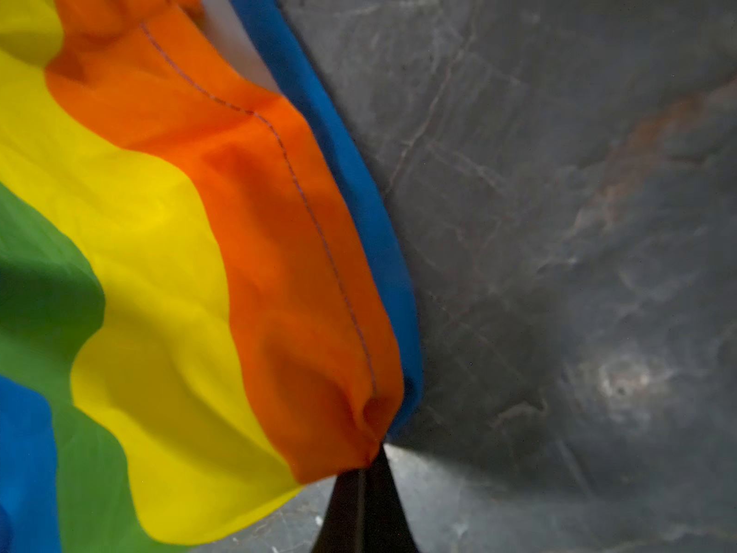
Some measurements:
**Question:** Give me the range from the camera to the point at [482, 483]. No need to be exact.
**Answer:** 9 centimeters

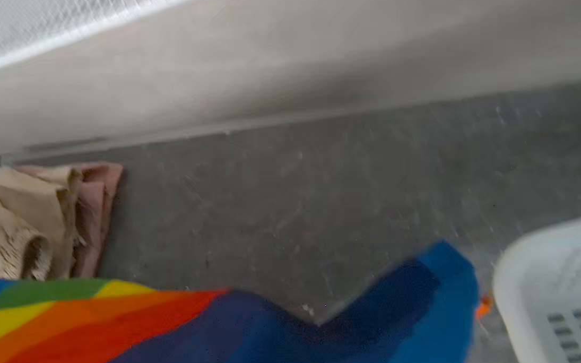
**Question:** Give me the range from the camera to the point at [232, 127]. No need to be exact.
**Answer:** 48 centimeters

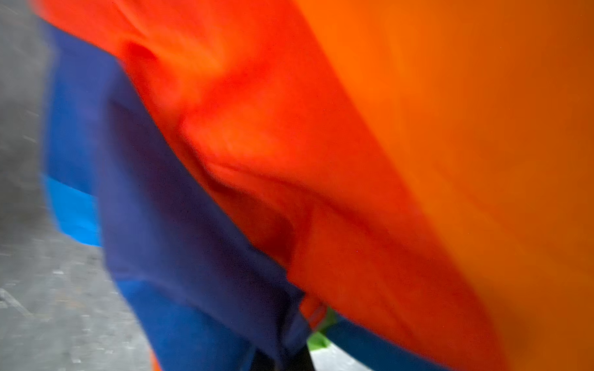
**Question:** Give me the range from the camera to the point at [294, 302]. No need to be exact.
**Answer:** 11 centimeters

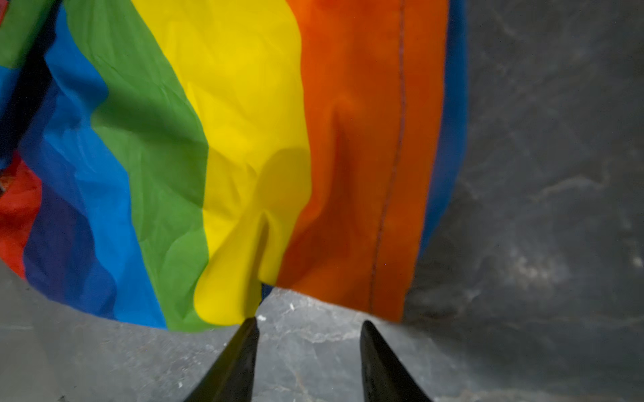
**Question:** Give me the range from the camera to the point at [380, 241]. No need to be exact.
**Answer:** 9 centimeters

